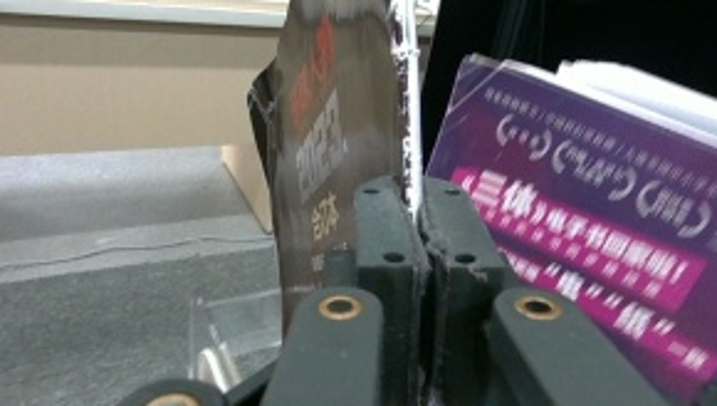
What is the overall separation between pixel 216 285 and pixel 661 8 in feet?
4.270

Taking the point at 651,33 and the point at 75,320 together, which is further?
the point at 75,320

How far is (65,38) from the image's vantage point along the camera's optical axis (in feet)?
4.038

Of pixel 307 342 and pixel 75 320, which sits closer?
pixel 307 342

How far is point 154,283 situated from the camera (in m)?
1.509

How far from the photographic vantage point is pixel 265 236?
1.806 meters

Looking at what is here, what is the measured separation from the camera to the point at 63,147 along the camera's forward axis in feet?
4.475

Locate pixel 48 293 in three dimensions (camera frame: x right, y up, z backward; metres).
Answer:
(-0.809, -0.235, -1.410)

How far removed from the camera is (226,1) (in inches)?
53.69

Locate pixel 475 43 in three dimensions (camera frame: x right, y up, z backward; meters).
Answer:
(0.308, 0.418, -1.386)

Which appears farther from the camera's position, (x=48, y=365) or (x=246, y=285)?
(x=246, y=285)

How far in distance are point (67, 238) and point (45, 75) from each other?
1.849 feet

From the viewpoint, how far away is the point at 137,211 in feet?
5.946

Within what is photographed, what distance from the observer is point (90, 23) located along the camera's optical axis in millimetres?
1238

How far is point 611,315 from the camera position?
0.234 metres

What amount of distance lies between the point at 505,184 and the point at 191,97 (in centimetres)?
131.4

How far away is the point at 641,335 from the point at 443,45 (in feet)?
4.112

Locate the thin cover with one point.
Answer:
(337, 120)
